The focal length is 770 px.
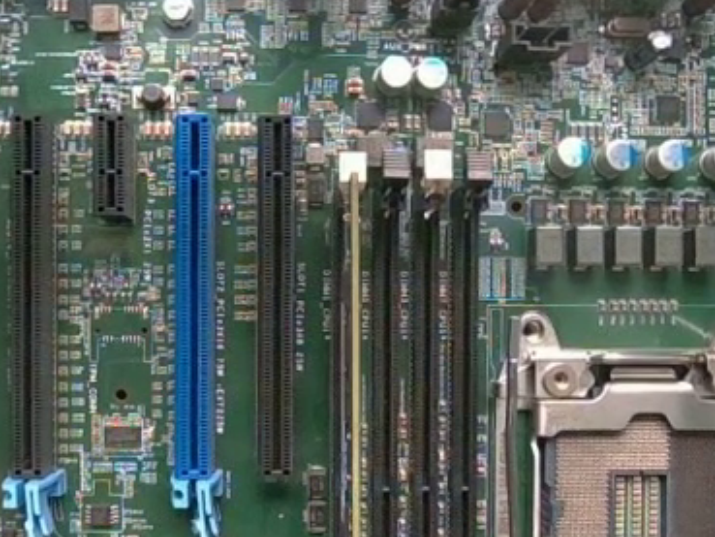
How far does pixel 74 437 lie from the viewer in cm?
19.1

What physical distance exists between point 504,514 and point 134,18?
6.38 inches

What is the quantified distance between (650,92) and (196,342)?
0.450ft

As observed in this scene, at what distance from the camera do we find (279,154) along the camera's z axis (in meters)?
0.19

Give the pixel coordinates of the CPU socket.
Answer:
(644,505)

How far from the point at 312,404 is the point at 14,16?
12.7cm

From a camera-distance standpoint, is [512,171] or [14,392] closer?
[14,392]

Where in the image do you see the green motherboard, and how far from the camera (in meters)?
(119, 361), 0.193 meters

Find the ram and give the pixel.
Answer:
(355, 379)

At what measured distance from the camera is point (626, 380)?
0.20m

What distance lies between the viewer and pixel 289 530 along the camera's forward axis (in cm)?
19.5

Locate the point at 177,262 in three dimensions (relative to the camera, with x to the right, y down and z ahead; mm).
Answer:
(-45, -1, 189)

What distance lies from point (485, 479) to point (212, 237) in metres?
0.10

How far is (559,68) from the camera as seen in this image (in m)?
0.21

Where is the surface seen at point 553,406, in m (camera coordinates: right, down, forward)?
(0.050, 0.036, 0.199)

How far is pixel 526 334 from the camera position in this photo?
0.670 ft

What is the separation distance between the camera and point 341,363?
198 millimetres

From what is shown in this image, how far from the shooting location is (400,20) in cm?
20.8
